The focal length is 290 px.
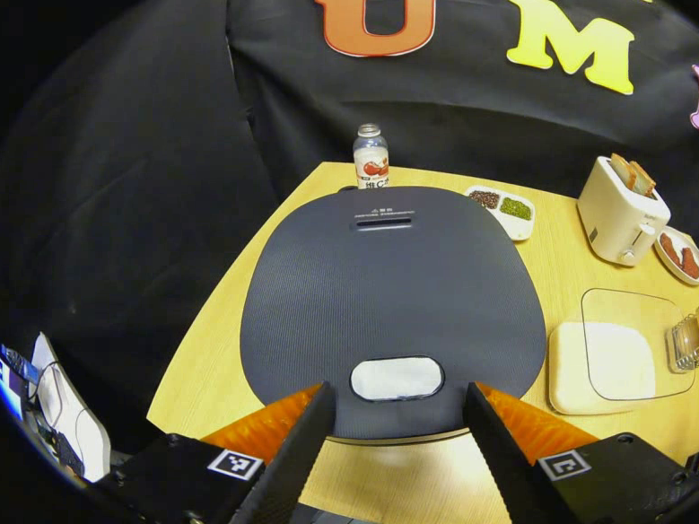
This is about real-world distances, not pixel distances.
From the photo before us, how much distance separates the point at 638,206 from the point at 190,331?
2.495 ft

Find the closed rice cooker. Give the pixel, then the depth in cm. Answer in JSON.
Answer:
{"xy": [391, 294], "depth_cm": 18.2}

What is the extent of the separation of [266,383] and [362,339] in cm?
6.9

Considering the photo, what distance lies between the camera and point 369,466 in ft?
0.795

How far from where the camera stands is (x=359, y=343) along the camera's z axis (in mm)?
165

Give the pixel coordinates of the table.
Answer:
(456, 497)

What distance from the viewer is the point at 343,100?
2.070 feet

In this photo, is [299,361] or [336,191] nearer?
[299,361]

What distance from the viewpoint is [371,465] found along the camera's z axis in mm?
242

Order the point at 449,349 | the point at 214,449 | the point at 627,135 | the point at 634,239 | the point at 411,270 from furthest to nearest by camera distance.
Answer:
the point at 627,135
the point at 634,239
the point at 411,270
the point at 449,349
the point at 214,449

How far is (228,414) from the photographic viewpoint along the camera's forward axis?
1.019 ft

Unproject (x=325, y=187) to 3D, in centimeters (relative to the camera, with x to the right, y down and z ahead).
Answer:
(-6.1, -19.6, 64.6)

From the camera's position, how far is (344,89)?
1.986 ft

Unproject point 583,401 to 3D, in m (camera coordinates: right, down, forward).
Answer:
(0.240, 0.171, 0.193)

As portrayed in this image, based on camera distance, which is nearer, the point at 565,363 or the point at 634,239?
the point at 565,363

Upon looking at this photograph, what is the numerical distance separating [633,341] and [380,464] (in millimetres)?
389

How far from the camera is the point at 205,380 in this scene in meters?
0.350

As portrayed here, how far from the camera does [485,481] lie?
0.196 meters

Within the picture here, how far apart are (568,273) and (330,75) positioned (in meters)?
0.732
